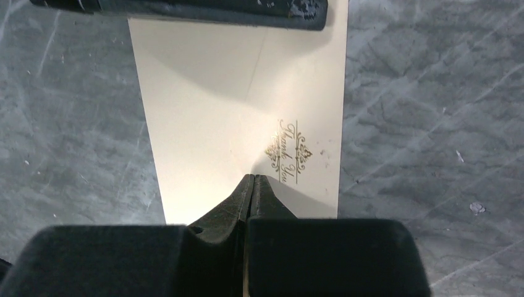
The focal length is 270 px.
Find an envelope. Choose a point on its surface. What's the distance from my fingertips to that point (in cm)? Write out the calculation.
Where the fingertips would meet: at (256, 181), depth ≈ 14.9 cm
Envelope: at (243, 83), depth ≈ 13.7 cm
Forward = object depth − fingertip depth = 13.7 − 14.9 = -1.2 cm
Right of the fingertips ≈ -0.6 cm
Down from the fingertips ≈ -5.1 cm
Straight-line distance = √(forward² + right² + down²) = √((-1.2)² + (-0.6)² + (-5.1)²) = 5.3 cm
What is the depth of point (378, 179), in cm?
13.9
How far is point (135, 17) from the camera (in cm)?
8.0
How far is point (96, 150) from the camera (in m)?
0.17
